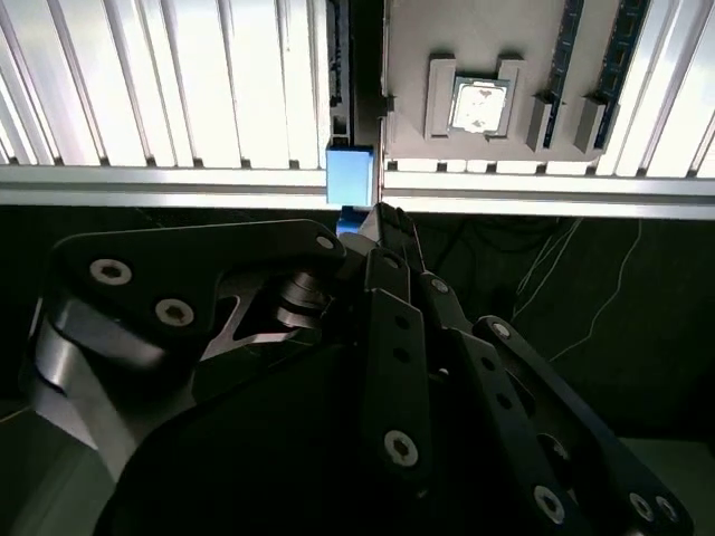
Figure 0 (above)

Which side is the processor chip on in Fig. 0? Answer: right
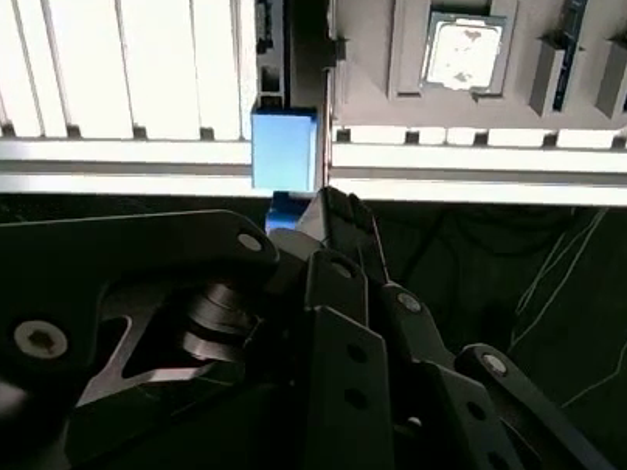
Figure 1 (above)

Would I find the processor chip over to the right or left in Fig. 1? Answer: right
